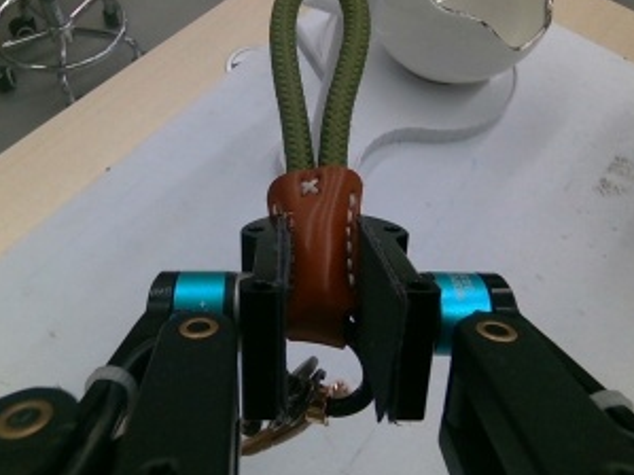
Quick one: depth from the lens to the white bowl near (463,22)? About 30.6 centimetres
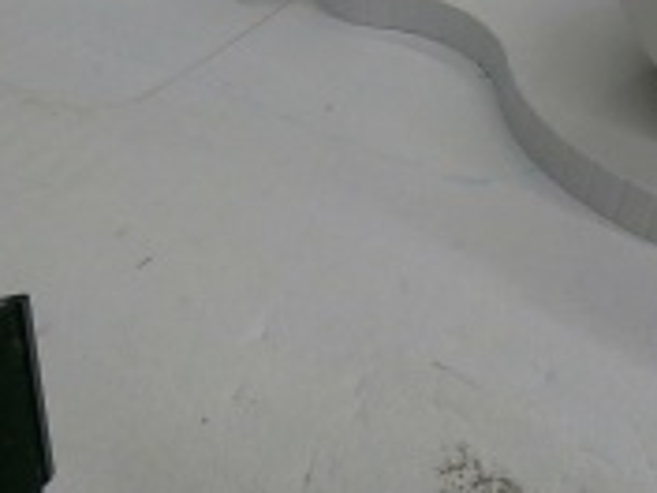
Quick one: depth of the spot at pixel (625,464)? About 17.2 centimetres
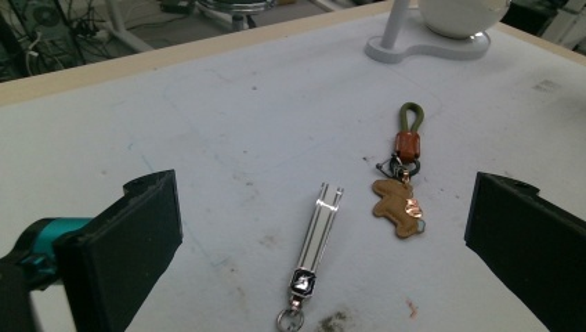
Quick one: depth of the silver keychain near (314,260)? About 20.8 centimetres
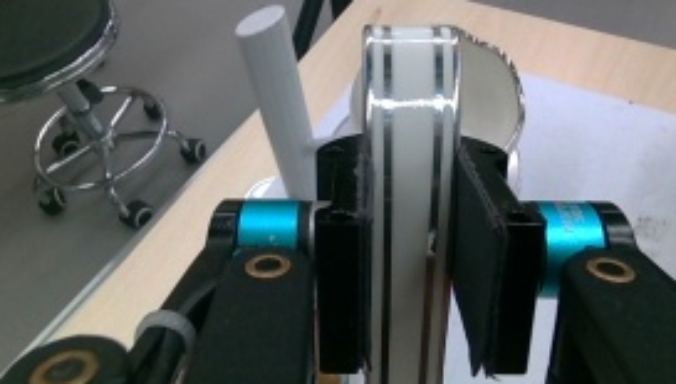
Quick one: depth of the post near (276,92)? About 21.1 centimetres
